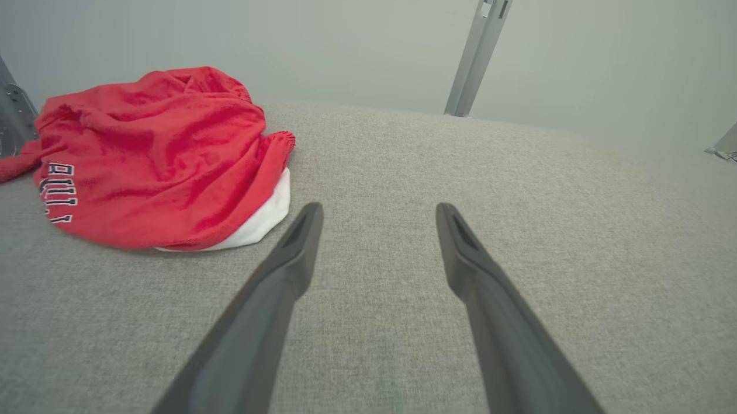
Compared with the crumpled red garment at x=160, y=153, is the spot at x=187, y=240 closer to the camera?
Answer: Yes.
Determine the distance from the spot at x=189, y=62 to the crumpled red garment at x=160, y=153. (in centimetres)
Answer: 50.8
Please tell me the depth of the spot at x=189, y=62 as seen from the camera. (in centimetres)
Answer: 57.2
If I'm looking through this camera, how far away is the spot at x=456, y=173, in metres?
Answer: 0.275
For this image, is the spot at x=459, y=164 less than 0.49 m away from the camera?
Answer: Yes.
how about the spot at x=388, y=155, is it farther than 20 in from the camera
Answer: No.
